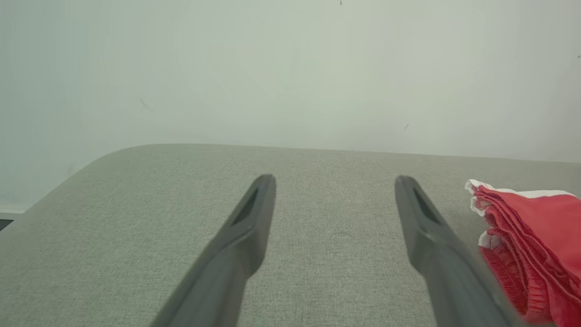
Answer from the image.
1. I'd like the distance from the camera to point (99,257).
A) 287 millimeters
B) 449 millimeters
A
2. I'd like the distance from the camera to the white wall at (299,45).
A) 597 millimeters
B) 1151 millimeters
A
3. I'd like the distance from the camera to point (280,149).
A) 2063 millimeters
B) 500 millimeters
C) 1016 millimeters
B
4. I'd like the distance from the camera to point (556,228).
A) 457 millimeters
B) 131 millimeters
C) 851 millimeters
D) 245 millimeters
D
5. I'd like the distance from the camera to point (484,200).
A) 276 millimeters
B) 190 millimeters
A
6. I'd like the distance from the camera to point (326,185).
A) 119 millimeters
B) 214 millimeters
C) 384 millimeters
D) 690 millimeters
C
